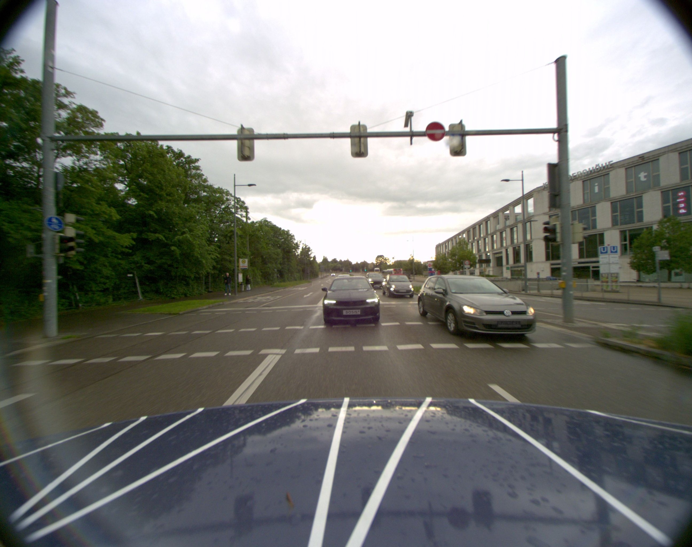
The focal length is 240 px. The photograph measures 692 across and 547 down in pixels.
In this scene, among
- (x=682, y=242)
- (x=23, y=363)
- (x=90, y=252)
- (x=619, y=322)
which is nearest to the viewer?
(x=23, y=363)

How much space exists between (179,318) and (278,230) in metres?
44.7

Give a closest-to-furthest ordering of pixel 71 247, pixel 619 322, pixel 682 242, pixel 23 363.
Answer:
pixel 23 363 < pixel 71 247 < pixel 619 322 < pixel 682 242

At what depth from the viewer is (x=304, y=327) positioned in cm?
775

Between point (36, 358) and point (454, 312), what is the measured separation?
10.00 meters

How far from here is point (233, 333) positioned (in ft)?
24.4

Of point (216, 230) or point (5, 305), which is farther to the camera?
point (216, 230)

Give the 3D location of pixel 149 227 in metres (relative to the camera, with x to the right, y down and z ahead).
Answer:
(-12.85, -3.12, 15.76)

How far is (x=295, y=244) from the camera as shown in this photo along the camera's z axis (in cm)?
5763

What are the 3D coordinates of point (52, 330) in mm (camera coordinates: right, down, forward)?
(-8437, 1557, 6949)

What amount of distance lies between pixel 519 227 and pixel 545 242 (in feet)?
155

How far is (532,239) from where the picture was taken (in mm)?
41879

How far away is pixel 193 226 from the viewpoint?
1807 centimetres

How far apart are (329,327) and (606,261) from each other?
2490 cm

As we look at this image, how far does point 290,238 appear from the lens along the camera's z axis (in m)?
54.7

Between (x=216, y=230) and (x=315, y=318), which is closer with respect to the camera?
(x=315, y=318)

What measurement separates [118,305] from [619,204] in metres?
53.5

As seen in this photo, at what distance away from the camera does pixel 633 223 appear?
1223 inches

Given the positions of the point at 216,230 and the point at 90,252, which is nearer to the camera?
the point at 90,252

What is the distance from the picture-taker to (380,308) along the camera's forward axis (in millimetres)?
10911

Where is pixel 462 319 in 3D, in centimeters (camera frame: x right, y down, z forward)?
(272, 102, 572)

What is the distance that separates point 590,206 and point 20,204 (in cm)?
5517

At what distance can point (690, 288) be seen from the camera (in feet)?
65.7
